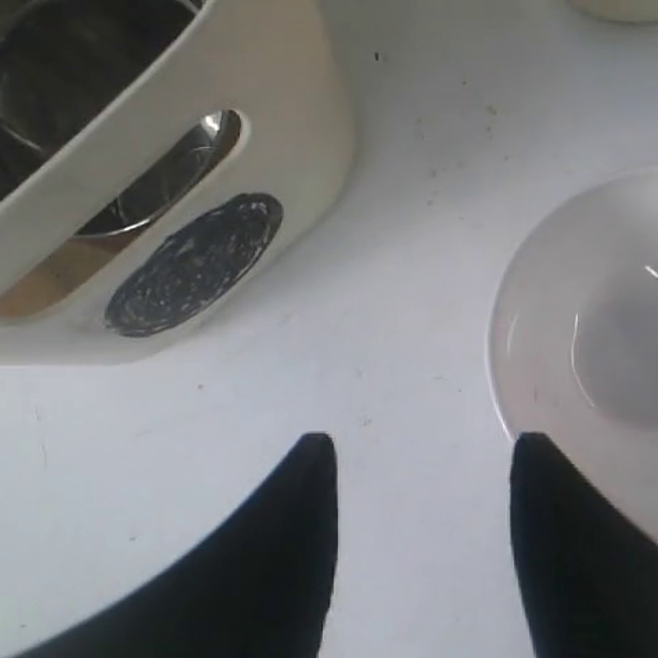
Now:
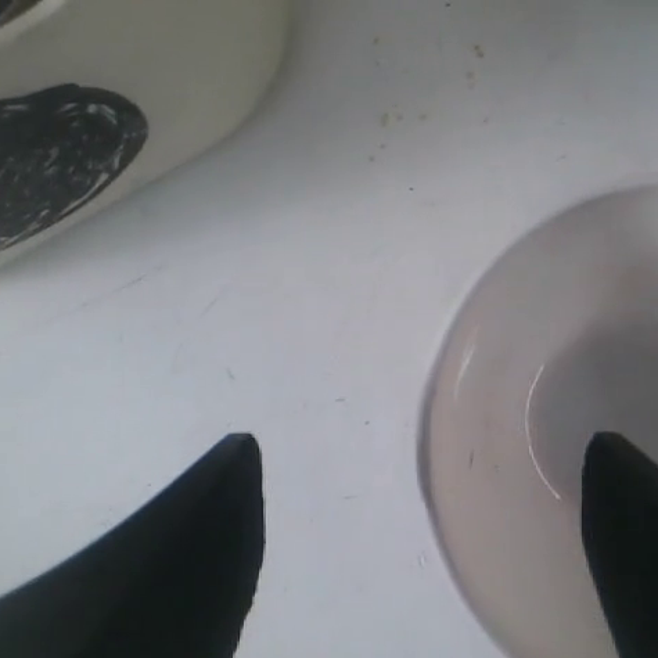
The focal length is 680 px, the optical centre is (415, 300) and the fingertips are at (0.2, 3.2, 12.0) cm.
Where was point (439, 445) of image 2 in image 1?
[508, 389]
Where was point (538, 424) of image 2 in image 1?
[581, 363]
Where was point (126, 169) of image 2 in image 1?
[272, 241]
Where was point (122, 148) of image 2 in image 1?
[268, 228]
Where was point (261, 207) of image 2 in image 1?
[359, 252]
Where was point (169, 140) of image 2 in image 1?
[295, 217]
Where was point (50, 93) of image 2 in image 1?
[232, 201]
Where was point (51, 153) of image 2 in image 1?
[232, 238]
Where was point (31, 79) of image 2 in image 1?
[223, 195]
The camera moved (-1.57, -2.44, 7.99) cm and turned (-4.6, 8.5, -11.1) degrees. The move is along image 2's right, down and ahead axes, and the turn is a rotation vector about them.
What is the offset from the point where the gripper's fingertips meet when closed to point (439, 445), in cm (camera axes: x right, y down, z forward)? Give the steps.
Same point in image 1: (508, 389)
Lens distortion: small
With the camera's turn undone = (508, 389) rotated by (4.6, -8.5, 11.1) degrees = (393, 340)
Shift in y = 340 - 445 = -105 px
Pixels from centre = 340 - 300 = 40 px
Depth = (focal length * move down - pixels from centre * move ahead) / shift = (680 * (-2.44) - 40 * 7.99) / (-105) = (-1659.2 - 319.6) / (-105) = -1978.8 / (-105) = 18.8 cm
Right of the camera = (x - centre x) * depth / focal length = (439 - 415) * 18.8 / 680 = 0.7 cm
Down from the camera = (y - centre y) * depth / focal length = (445 - 300) * 18.8 / 680 = 4.0 cm
From the fingertips = (right, down, depth) - fingertips = (0.7, 4.0, 18.8) - (0.2, 3.2, 12.0) = (0.5, 0.8, 6.8) cm
Is that point where the fingertips would close? no
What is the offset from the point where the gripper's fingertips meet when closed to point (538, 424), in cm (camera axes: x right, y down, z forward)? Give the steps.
Same point in image 1: (581, 363)
Lens distortion: small
With the camera's turn undone = (581, 363) rotated by (4.6, -8.5, 11.1) degrees = (468, 328)
Shift in y = 328 - 424 = -96 px
Pixels from centre = 328 - 300 = 28 px
Depth = (focal length * move down - pixels from centre * move ahead) / shift = (680 * (-2.44) - 28 * 7.99) / (-96) = (-1659.2 - 223.72) / (-96) = -1882.92 / (-96) = 19.6 cm
Right of the camera = (x - centre x) * depth / focal length = (538 - 415) * 19.6 / 680 = 3.5 cm
Down from the camera = (y - centre y) * depth / focal length = (424 - 300) * 19.6 / 680 = 3.6 cm
From the fingertips = (right, down, depth) - fingertips = (3.5, 3.6, 19.6) - (0.2, 3.2, 12.0) = (3.3, 0.4, 7.6) cm
Is that point where the fingertips would close? no
